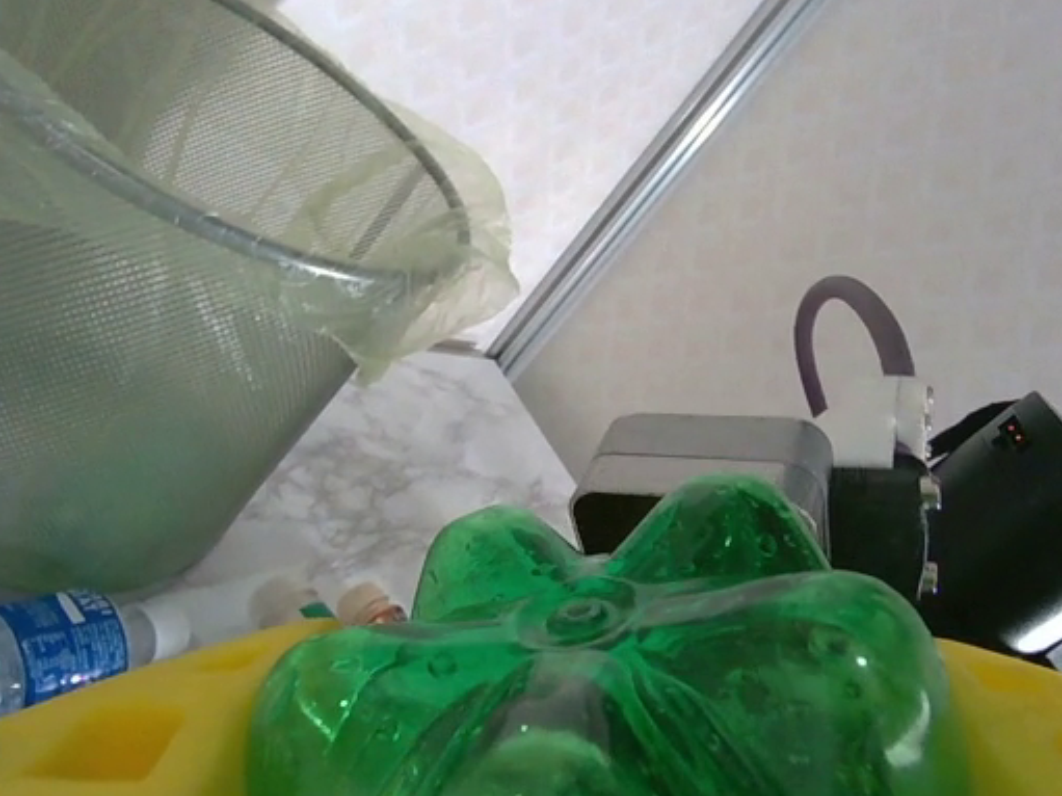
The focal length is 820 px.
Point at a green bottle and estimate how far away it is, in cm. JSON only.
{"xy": [697, 726], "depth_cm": 5.8}
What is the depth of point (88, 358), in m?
0.336
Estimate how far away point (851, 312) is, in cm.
81.1
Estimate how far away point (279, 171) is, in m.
0.504
